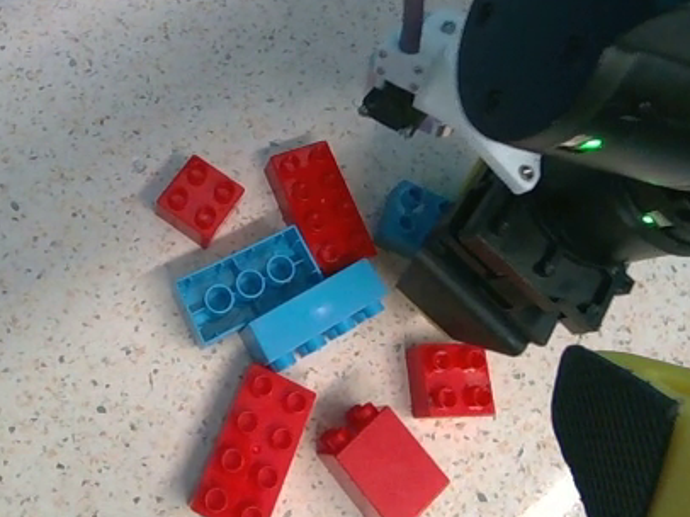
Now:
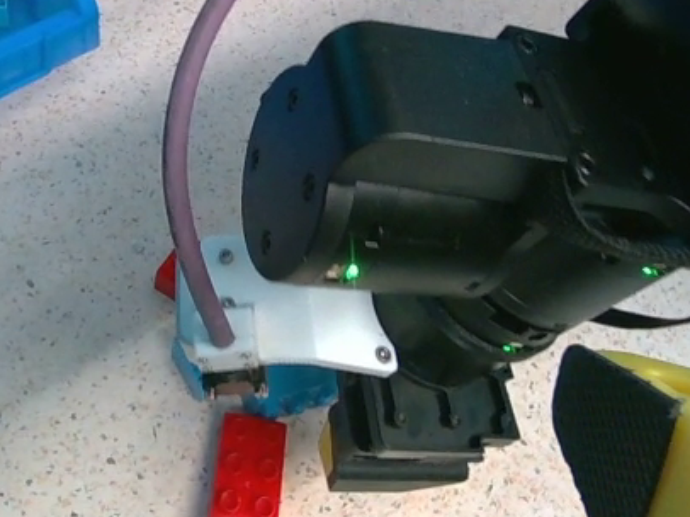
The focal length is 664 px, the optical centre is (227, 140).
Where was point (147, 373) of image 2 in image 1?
[144, 312]
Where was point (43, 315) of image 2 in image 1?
[29, 243]
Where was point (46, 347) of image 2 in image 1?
[32, 280]
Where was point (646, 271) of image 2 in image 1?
moved
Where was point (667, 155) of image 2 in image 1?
moved
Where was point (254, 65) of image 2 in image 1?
out of view
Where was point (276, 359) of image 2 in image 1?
moved
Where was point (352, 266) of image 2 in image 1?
moved
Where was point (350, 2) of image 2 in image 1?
out of view
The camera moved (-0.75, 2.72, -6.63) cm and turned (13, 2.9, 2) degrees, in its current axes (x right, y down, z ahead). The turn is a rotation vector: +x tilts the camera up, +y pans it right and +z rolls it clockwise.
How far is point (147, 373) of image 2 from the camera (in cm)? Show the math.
Match in image 1: (144, 312)
Lens distortion: small
Corrected for the turn = (144, 312) rotated by (-13, -2.9, -2) degrees = (110, 492)
Shift in y = 492 - 373 = 119 px
Pixels from centre = 492 - 140 = 352 px
Depth = (focal length * move down - pixels from centre * move ahead) / shift = (664 * 2.72 - 352 * (-6.63)) / 119 = (1806.08 - (-2333.76)) / 119 = 4139.84 / 119 = 34.8 cm
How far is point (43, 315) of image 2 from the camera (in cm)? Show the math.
Match in image 1: (29, 243)
Lens distortion: small
Corrected for the turn = (29, 243) rotated by (-13, -2.9, -2) degrees = (-16, 417)
Shift in y = 417 - 315 = 102 px
Pixels from centre = 417 - 140 = 277 px
Depth = (focal length * move down - pixels from centre * move ahead) / shift = (664 * 2.72 - 277 * (-6.63)) / 102 = (1806.08 - (-1836.51)) / 102 = 3642.59 / 102 = 35.7 cm
